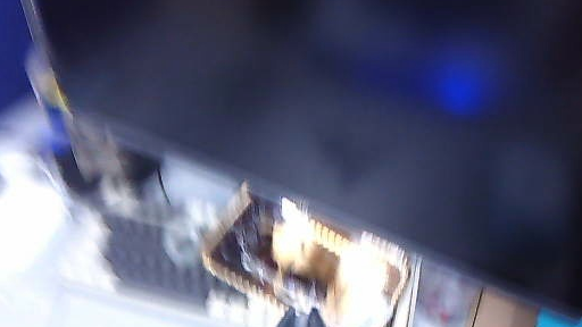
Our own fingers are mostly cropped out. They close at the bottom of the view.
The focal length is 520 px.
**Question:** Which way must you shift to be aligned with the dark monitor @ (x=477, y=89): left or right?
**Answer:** right

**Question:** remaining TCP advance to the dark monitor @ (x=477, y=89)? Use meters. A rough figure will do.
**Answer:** 0.28 m

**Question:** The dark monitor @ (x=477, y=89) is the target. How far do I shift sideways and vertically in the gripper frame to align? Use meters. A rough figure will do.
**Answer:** right: 0.10 m, down: 0.10 m

